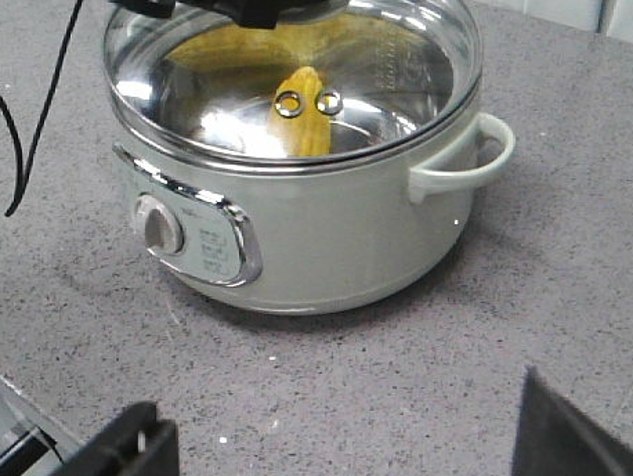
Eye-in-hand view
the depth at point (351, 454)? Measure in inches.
Its depth is about 15.1 in.
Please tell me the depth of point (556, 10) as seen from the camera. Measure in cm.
Roughly 73.0 cm.
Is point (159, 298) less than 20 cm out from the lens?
No
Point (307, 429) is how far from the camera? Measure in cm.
The camera is 39.7 cm from point (307, 429).
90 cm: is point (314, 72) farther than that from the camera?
No
